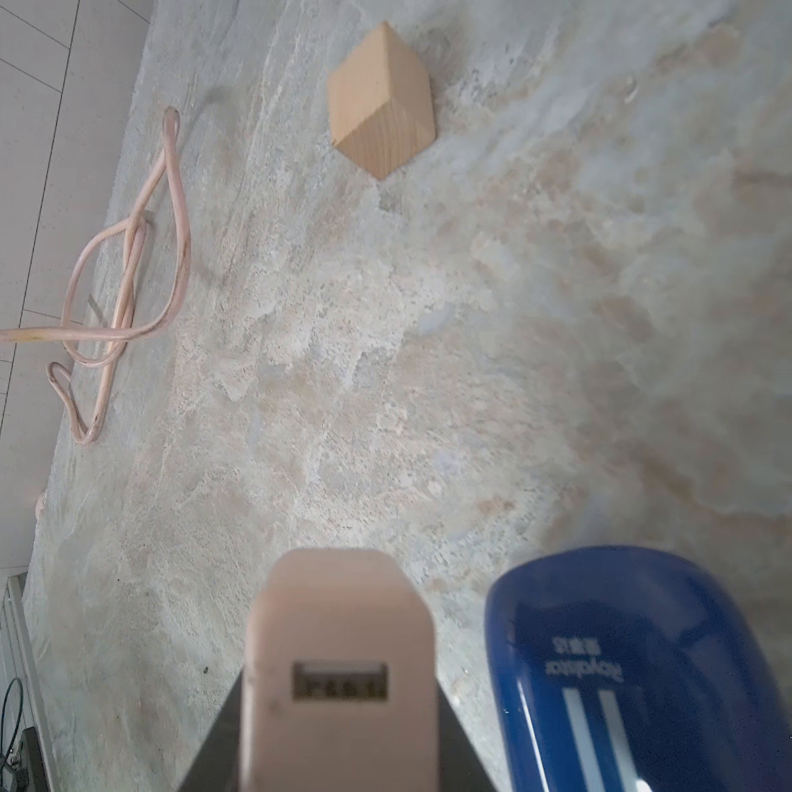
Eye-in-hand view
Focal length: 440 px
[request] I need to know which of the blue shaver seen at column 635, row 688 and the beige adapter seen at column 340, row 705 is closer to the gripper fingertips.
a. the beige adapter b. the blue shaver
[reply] a.
